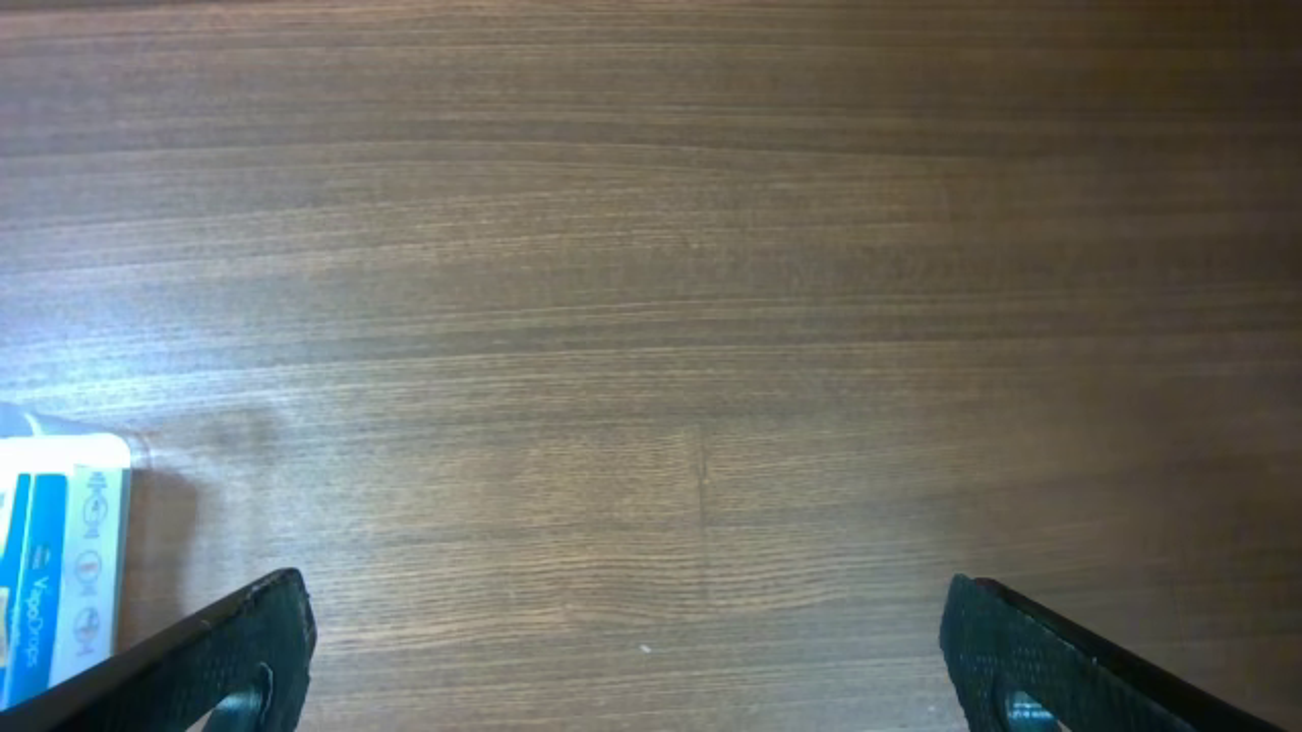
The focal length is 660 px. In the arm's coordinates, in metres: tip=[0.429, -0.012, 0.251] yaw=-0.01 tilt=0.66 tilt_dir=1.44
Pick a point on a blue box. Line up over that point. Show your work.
Blue box: at (49, 580)
Where the gripper would land: (600, 537)
Gap right in the image ≈ -0.245 m
Gap up in the image ≈ -0.018 m
Image right, in the arm's axes = (cos(yaw), sin(yaw)) = (cos(-0.01), sin(-0.01)) = (1.000, -0.010)
Image up, in the arm's axes = (-sin(yaw), cos(yaw)) = (0.010, 1.000)
Move = gap right * image right + gap up * image up = -0.245 * (1.000, -0.010) + (-0.018) * (0.010, 1.000) = (-0.245, -0.016) m
Goal = tip + move = (0.429, -0.012) + (-0.245, -0.016) = (0.184, -0.028) m
Length of the move = sqrt((-0.245)^2 + (-0.016)^2) = 0.246 m
Lined up before the move (within 0.02 m)? 0.246 >= 0.02, so no
